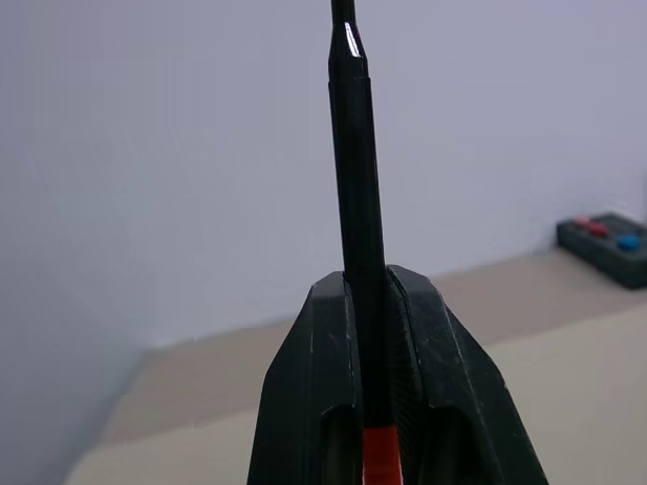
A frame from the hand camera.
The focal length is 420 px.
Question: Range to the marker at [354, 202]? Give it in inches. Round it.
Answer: 4 inches

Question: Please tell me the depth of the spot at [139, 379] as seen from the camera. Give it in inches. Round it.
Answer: 21 inches

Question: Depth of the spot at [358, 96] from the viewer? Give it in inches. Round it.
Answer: 3 inches

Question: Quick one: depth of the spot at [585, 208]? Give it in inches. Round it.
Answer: 24 inches

